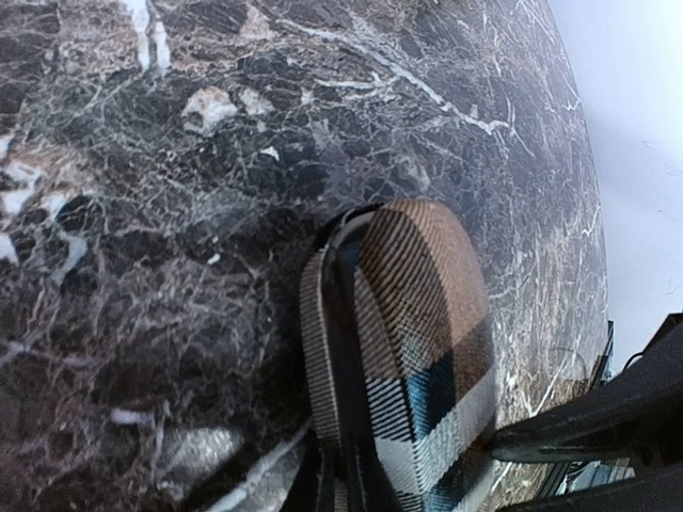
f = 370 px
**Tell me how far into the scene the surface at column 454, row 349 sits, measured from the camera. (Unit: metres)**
0.092

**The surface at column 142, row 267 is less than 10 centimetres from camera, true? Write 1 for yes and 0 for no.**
1

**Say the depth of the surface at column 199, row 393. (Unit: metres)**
0.086

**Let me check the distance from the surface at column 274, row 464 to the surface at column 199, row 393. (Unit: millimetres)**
35

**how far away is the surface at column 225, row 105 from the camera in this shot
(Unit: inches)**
3.7

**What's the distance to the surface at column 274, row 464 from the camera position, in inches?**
3.9

